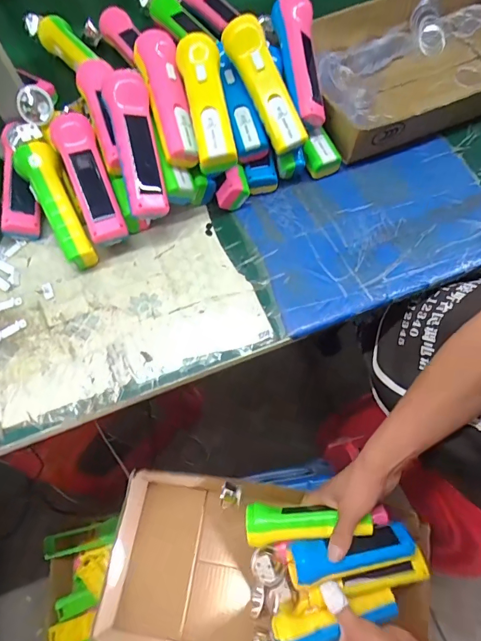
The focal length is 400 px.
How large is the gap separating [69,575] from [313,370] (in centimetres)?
76.4

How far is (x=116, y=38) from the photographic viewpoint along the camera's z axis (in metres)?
0.623

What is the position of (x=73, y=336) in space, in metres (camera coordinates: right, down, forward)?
(-0.191, 0.018, 0.464)

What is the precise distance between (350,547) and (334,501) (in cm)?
5.2

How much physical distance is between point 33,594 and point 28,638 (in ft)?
0.285

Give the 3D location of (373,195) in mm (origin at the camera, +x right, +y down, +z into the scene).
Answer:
(173, -163, 517)

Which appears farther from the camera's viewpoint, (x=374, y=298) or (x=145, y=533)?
(x=145, y=533)

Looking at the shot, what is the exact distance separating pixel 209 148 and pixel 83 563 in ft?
2.973

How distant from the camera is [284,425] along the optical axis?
3.771ft

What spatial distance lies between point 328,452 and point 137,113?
0.850 meters

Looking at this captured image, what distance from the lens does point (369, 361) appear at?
1.886 ft

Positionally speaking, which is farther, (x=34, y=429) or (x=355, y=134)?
(x=355, y=134)

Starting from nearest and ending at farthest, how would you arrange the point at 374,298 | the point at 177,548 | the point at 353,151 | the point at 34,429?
1. the point at 34,429
2. the point at 374,298
3. the point at 353,151
4. the point at 177,548

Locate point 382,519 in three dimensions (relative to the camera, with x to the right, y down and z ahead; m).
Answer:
(0.189, 0.264, 0.533)

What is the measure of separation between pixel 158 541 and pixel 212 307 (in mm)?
410

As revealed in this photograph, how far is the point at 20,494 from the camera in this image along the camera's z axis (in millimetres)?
1104

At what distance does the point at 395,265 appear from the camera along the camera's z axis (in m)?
0.485

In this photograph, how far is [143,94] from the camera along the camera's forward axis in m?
0.453

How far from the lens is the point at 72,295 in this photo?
483 millimetres

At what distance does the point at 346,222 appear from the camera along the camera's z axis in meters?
0.510

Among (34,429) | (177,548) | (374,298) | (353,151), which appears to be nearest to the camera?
(34,429)

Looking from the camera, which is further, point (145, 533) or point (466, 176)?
point (145, 533)

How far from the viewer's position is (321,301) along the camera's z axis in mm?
471
